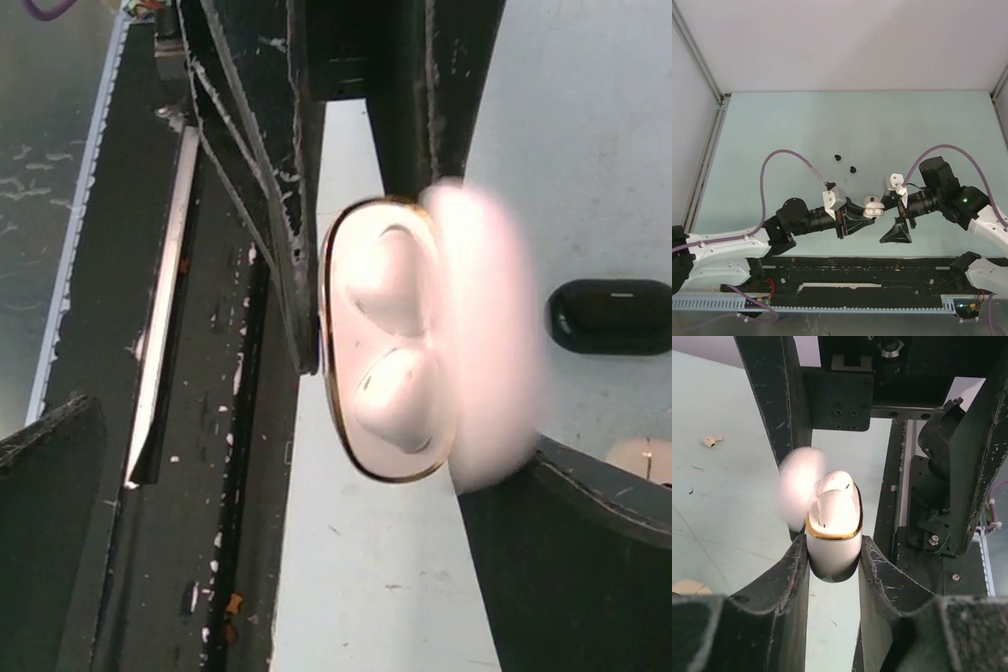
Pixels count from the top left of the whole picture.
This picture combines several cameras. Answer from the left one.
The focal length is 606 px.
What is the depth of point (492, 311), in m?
0.102
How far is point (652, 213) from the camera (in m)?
0.329
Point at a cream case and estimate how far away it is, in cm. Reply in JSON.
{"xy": [664, 466], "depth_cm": 27.1}
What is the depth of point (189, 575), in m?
0.317
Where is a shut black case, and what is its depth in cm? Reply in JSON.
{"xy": [619, 315], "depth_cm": 29.4}
